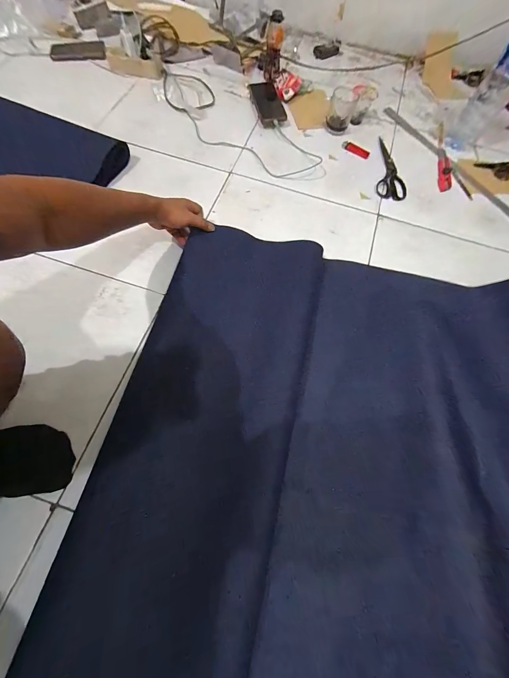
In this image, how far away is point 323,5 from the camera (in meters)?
0.98

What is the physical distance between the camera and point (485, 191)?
0.74m

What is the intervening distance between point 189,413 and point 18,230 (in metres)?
0.33

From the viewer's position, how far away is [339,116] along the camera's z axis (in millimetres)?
776

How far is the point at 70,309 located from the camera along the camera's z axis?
54.6 centimetres

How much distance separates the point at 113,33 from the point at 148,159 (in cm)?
59.0

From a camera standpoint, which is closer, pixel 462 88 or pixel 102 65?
pixel 102 65

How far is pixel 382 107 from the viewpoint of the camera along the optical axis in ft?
2.84

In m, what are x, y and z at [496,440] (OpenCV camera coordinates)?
(0.416, 0.175, 0.465)

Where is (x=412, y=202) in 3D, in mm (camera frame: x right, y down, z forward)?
(413, -355, 706)

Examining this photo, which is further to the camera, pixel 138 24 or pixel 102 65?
pixel 138 24

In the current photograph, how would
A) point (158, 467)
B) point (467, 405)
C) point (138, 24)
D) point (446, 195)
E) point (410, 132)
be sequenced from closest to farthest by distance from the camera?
point (158, 467) < point (467, 405) < point (446, 195) < point (410, 132) < point (138, 24)

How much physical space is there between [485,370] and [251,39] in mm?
1303

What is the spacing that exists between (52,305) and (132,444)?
336 mm

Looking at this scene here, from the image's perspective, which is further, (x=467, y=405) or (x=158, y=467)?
(x=467, y=405)

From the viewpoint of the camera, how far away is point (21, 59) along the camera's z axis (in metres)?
0.88

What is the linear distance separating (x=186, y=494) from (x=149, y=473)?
2.64 inches

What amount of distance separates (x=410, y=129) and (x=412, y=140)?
0.219ft

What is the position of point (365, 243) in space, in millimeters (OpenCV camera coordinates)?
(263, -226, 643)

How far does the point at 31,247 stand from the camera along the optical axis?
313 millimetres

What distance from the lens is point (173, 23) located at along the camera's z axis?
3.139 ft

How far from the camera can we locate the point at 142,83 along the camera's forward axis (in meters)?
0.84

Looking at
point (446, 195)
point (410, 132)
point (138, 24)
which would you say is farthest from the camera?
point (138, 24)
